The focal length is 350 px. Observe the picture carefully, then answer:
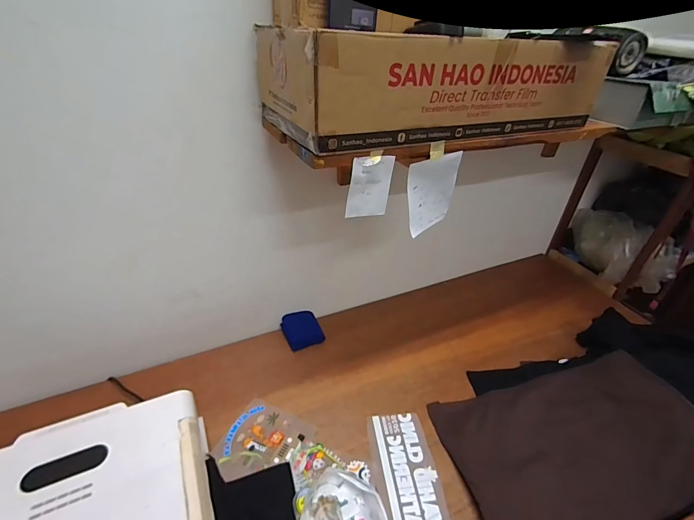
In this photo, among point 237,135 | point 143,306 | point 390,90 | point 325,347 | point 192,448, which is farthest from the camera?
point 325,347

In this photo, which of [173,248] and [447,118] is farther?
[173,248]

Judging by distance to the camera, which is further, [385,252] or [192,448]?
[385,252]

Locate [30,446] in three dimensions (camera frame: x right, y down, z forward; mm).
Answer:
(-563, 332, 623)

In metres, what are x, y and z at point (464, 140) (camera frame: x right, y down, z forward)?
(0.211, -0.214, 0.628)

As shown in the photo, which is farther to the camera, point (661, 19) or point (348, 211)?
point (661, 19)

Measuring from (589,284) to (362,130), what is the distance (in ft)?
4.394

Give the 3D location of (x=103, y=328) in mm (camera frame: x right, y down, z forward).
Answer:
(-586, 164, 842)

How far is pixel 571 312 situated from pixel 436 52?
3.691 feet

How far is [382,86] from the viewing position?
500mm

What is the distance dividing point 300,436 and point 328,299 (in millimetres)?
438

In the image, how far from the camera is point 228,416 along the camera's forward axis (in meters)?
0.882

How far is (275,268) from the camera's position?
1.036 meters

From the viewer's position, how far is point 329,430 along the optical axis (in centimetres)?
85.6

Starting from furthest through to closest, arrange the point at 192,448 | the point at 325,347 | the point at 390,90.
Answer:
the point at 325,347 > the point at 192,448 > the point at 390,90

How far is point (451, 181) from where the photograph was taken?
0.678m

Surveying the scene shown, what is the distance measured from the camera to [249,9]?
2.132 feet

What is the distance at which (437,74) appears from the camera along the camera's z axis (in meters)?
0.532

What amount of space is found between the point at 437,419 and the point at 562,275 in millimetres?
946

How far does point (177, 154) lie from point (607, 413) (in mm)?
1086

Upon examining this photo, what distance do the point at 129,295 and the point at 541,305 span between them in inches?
52.32

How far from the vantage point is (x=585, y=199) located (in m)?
1.469

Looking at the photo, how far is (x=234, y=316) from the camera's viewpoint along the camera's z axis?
103.3 cm
